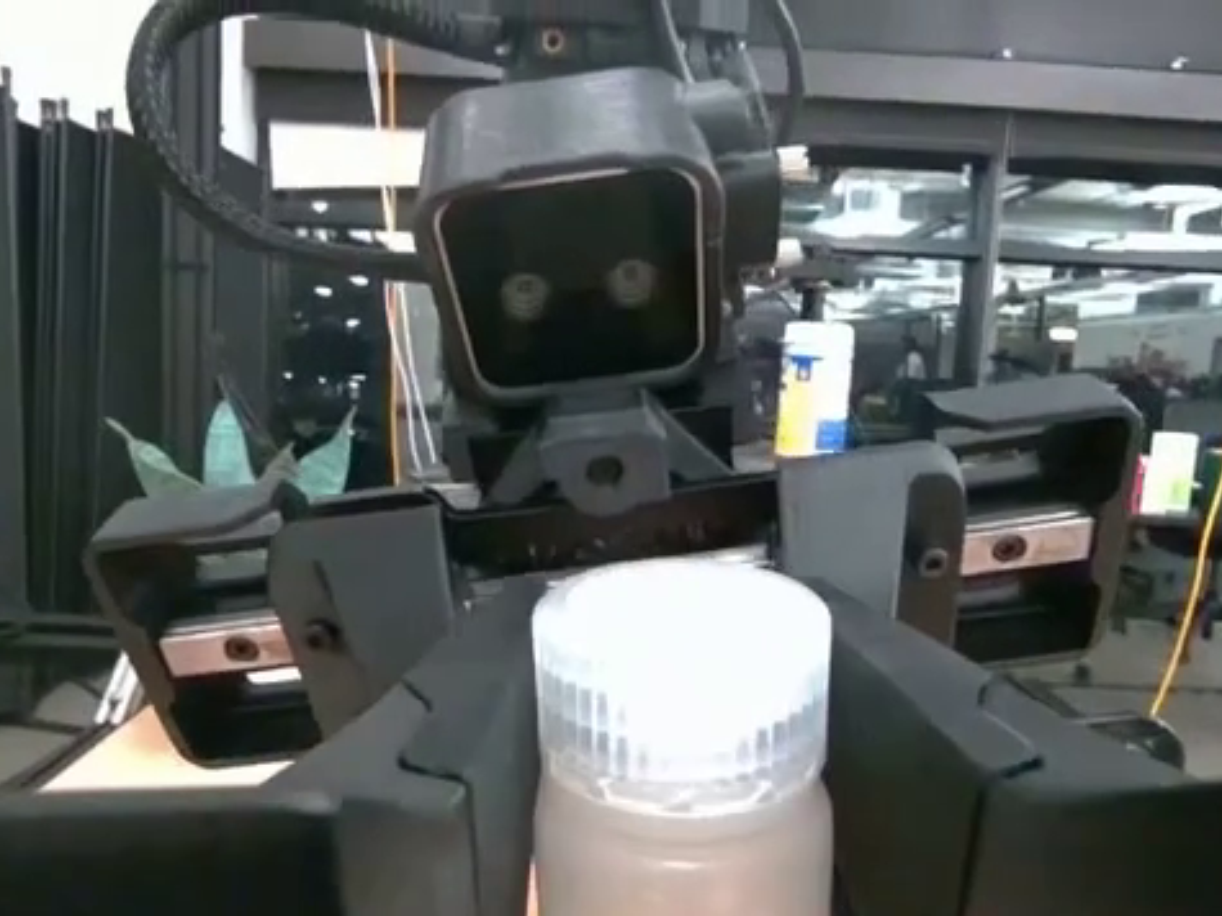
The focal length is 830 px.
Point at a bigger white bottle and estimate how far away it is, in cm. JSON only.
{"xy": [680, 641], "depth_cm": 8.0}
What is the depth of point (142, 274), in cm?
273.0
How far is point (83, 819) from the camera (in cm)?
3.4
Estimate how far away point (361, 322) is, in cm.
358.7
